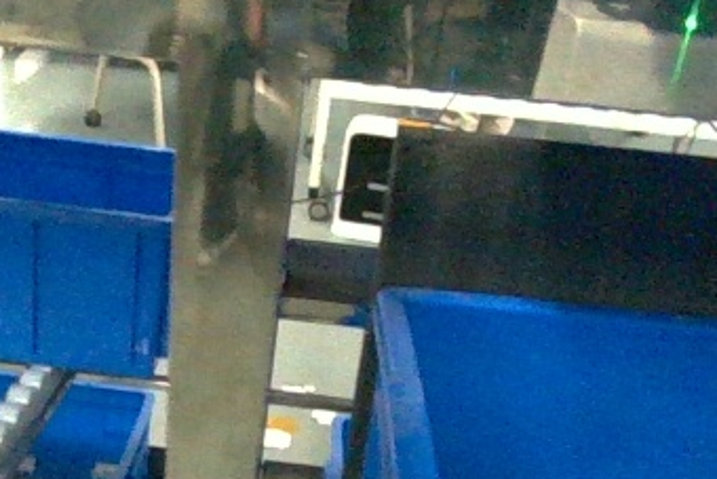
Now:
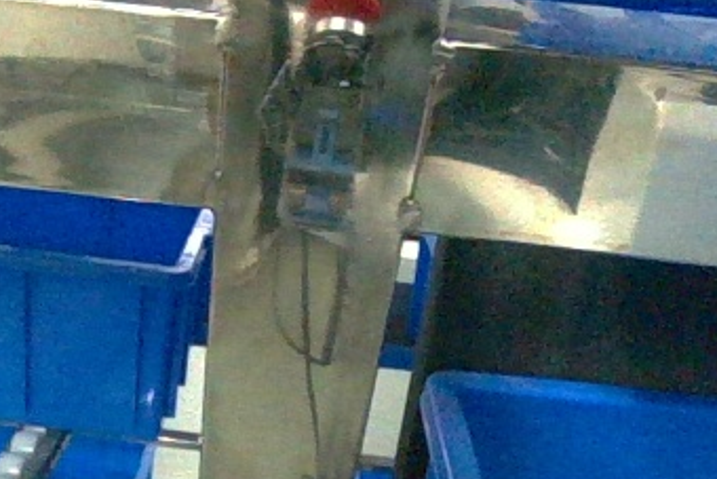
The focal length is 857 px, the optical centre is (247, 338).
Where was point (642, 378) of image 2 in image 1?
[566, 294]
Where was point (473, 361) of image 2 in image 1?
[417, 278]
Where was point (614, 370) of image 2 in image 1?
[542, 286]
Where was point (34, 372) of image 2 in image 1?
[40, 312]
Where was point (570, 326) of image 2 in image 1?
[502, 246]
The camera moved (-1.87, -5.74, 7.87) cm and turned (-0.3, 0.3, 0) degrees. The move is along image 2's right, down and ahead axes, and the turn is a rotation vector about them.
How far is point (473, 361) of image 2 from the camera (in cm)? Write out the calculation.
In image 1: (417, 278)
Lens distortion: small
Corrected for the turn = (417, 278) rotated by (0.3, -0.3, 0) degrees = (412, 274)
Parallax in y = 274 - 361 = -87 px
Pixels from centre = 274 - 338 = -64 px
Depth = (focal length * move down - pixels from centre * move ahead) / parallax = (857 * (-5.74) - (-64) * 7.87) / (-87) = (-4919.18 - (-503.68)) / (-87) = -4415.5 / (-87) = 50.8 cm
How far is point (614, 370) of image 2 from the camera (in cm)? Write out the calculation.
In image 1: (542, 286)
Lens distortion: small
Corrected for the turn = (542, 286) rotated by (0.3, -0.3, 0) degrees = (537, 282)
Parallax in y = 282 - 370 = -88 px
Pixels from centre = 282 - 338 = -56 px
Depth = (focal length * move down - pixels from centre * move ahead) / parallax = (857 * (-5.74) - (-56) * 7.87) / (-88) = (-4919.18 - (-440.72)) / (-88) = -4478.46 / (-88) = 50.9 cm
